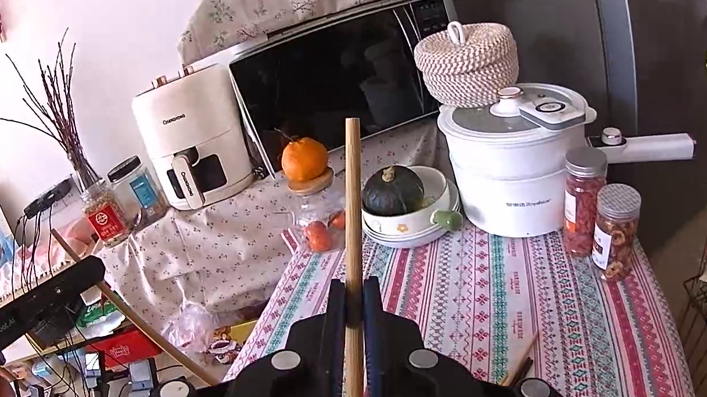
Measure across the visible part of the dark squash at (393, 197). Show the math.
True size ≈ 7.9 cm
Edges: (393, 165), (393, 216)
Apparent size = 216 − 165 = 51 px
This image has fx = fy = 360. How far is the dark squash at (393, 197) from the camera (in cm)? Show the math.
Distance from the camera = focal length × true size ÷ apparent size = 360 × 7.9 ÷ 51 = 55.8 cm
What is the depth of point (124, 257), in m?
0.725
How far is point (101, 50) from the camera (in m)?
0.751
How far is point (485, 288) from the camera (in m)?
0.449
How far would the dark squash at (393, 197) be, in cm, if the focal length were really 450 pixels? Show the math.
Distance from the camera = focal length × true size ÷ apparent size = 450 × 7.9 ÷ 51 = 69.7 cm
